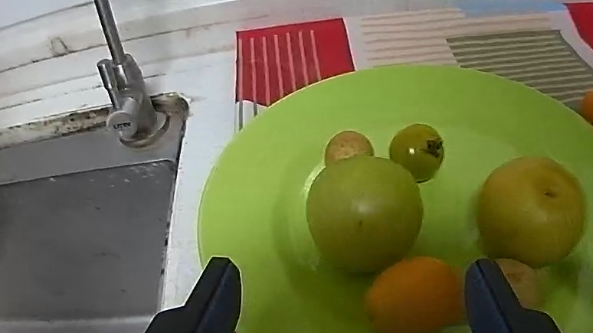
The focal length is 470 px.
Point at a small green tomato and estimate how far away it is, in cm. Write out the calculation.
Position in the image: (417, 150)
Opposite edges: (398, 131), (439, 167)
Span in the image = √((439 − 398)² + (167 − 131)²) = 55 px
Physical span ≈ 2.8 cm
Depth = focal length × physical span ÷ span in the image = 470 × 2.8 ÷ 55 = 23.9 cm
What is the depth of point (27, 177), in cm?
29.9
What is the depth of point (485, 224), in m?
0.187
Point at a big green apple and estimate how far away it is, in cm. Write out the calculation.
Position in the image: (364, 213)
Opposite edges: (365, 155), (365, 274)
Span in the image = 274 − 155 = 119 px
Physical span ≈ 4.9 cm
Depth = focal length × physical span ÷ span in the image = 470 × 4.9 ÷ 119 = 19.4 cm
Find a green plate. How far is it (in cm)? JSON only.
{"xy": [274, 210], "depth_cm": 22.9}
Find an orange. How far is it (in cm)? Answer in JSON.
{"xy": [410, 299], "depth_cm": 16.6}
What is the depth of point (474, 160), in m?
0.258
